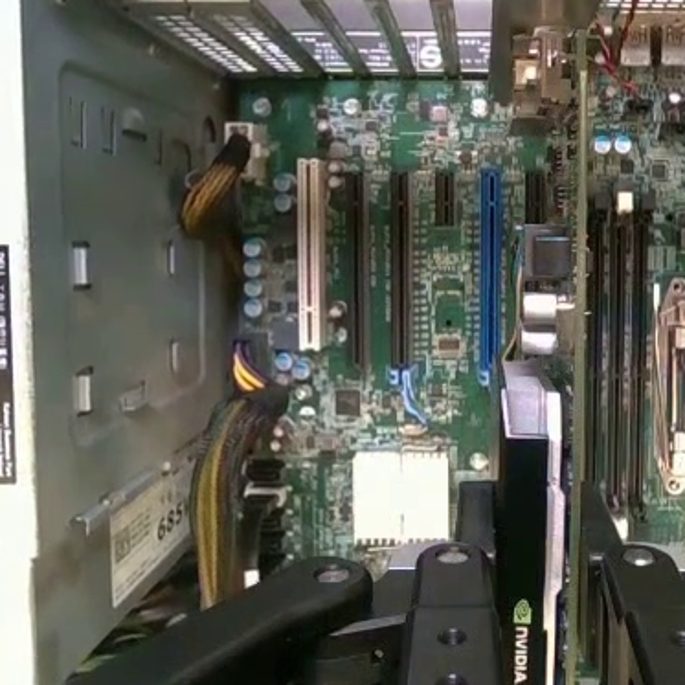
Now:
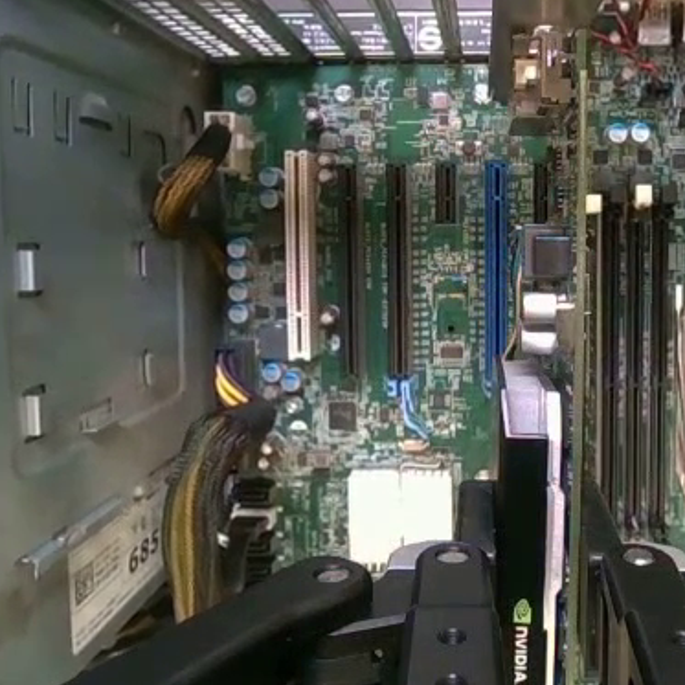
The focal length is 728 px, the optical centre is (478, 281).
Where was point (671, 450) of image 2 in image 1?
[649, 436]
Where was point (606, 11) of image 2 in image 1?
[592, 35]
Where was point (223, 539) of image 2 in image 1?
[239, 513]
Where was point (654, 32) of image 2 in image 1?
[635, 53]
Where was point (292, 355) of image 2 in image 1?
[303, 346]
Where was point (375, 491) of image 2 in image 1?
[377, 472]
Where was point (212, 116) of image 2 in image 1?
[232, 127]
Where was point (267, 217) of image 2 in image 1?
[279, 219]
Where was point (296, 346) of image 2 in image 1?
[307, 337]
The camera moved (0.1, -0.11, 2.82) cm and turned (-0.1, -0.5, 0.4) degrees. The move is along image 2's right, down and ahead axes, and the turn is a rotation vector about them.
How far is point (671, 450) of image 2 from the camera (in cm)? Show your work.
Match in image 1: (649, 436)
Lens distortion: small
Corrected for the turn = (649, 436) rotated by (0.1, 0.5, -0.4) degrees = (657, 434)
Disparity in y = 434 - 450 = -16 px
Pixels from centre = 434 - 281 = 153 px
Depth = (focal length * move down - pixels from centre * move ahead) / disparity = (728 * (-0.11) - 153 * 2.82) / (-16) = (-80.08 - 431.46) / (-16) = -511.54 / (-16) = 32.0 cm
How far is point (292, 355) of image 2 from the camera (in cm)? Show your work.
Match in image 1: (303, 346)
Lens distortion: small
Corrected for the turn = (303, 346) rotated by (0.1, 0.5, -0.4) degrees = (310, 346)
Disparity in x = 310 - 292 = 18 px
Pixels from centre = 310 - 478 = -168 px
Depth = (focal length * move right - pixels from centre * move ahead) / disparity = (728 * 0.1 - (-168) * 2.82) / 18 = (72.8 - (-473.76)) / 18 = 546.56 / 18 = 30.4 cm
